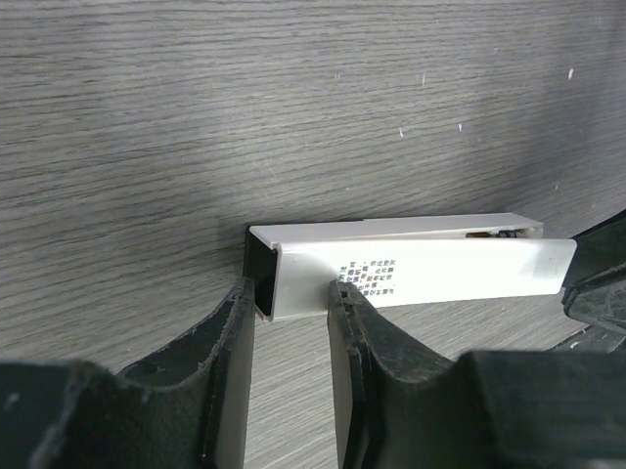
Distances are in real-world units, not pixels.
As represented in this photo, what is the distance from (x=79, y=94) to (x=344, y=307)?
3.65 inches

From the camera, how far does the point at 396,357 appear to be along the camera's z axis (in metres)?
0.078

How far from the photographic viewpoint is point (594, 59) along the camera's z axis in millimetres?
226

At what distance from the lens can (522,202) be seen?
9.21 inches

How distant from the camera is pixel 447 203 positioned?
20.3 cm

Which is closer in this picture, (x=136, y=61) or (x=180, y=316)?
(x=136, y=61)

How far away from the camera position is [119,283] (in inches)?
5.37

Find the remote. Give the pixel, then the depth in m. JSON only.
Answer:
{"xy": [438, 270], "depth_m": 0.170}

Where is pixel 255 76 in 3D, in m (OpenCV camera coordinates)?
(-0.019, -0.052, 0.138)

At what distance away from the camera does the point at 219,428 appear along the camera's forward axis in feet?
0.219

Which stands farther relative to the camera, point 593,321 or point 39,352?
point 593,321

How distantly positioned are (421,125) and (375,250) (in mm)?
63

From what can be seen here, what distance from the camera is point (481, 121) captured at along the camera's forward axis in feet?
0.648

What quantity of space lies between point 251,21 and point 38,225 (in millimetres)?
88

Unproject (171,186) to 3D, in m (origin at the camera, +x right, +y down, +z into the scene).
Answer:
(-0.045, -0.016, 0.135)

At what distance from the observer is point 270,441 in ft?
0.639

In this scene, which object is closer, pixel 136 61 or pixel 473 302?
pixel 136 61

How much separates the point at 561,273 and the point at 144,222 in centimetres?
18.9
